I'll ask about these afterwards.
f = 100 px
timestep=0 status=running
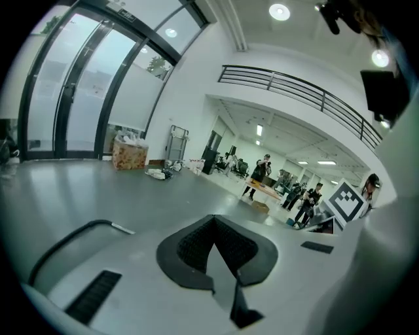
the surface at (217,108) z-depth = 3.47 meters.
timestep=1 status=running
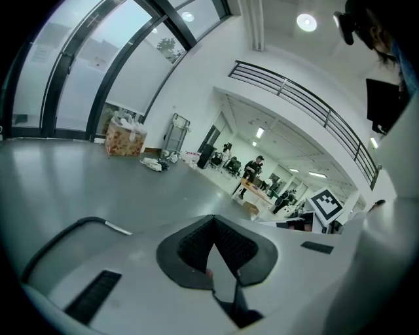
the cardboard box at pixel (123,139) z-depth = 1.21 meters.
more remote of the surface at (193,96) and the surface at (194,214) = The surface at (193,96).
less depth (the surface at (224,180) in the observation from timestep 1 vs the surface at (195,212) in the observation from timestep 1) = The surface at (195,212) in the observation from timestep 1.
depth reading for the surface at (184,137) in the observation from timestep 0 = 2.66 meters.
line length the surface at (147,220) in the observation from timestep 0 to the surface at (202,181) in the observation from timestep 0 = 1.79 meters.
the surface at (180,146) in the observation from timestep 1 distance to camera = 2.67 meters.
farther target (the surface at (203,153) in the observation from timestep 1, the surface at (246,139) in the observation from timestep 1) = The surface at (246,139) in the observation from timestep 1.
